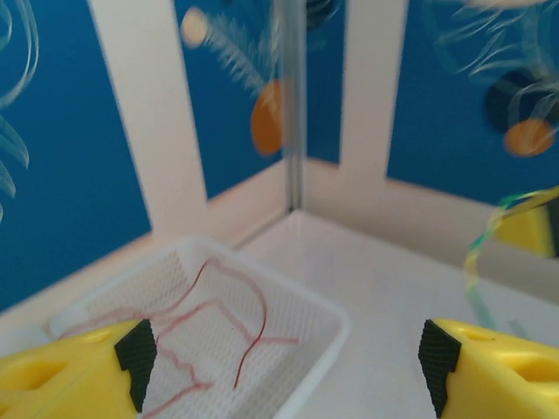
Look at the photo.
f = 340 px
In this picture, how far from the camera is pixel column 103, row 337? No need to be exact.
Approx. 8 cm.
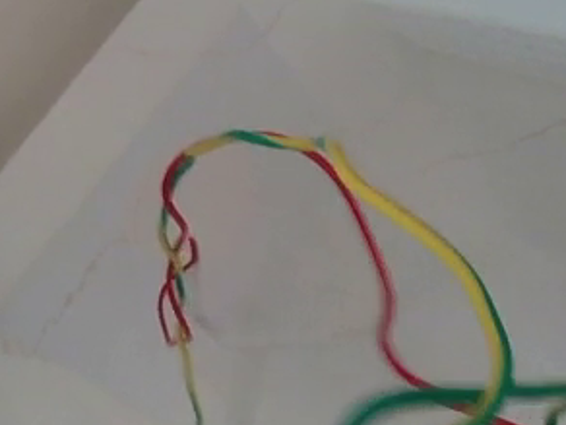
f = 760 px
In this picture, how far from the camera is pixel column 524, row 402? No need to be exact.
Approx. 27 cm.
